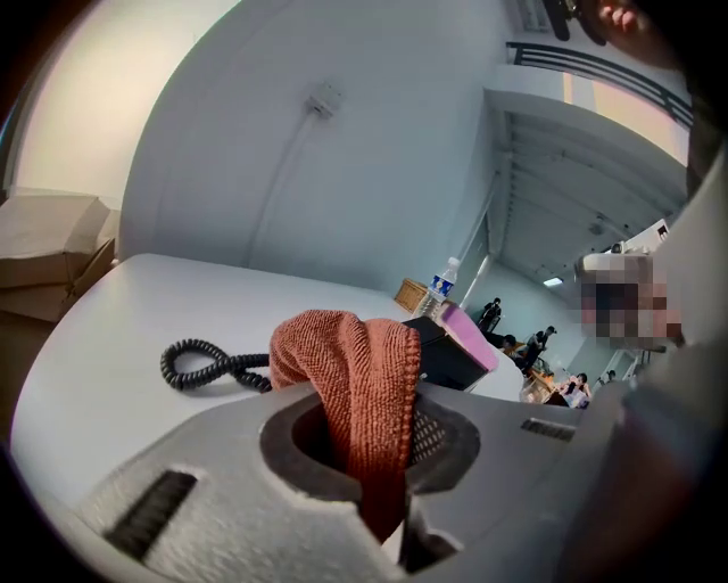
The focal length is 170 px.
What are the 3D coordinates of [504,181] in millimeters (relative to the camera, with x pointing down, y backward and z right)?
(-1357, -1555, 1746)

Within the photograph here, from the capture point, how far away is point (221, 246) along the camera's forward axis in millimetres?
367

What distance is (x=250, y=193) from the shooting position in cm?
35.6

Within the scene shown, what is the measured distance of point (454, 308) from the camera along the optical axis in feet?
1.80

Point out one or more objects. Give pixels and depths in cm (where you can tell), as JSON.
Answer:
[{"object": "cord", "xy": [211, 367]}, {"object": "cloth", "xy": [353, 386], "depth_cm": 7.7}, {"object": "phone", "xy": [445, 355]}]

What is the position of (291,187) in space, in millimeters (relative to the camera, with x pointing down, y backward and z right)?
(-291, -419, -202)

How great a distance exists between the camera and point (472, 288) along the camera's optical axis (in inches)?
167.14

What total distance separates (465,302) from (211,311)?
5.21 meters

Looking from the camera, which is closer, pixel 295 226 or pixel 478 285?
pixel 295 226

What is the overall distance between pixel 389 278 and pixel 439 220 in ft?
1.81

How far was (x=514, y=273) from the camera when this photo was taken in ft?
11.76

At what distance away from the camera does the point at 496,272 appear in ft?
12.70

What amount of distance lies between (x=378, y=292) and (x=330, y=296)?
303mm

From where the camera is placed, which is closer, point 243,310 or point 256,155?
point 243,310

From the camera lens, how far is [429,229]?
1033 mm

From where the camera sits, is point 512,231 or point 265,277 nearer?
point 265,277

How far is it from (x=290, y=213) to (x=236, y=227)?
0.16m

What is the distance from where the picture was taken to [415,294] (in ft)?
2.02
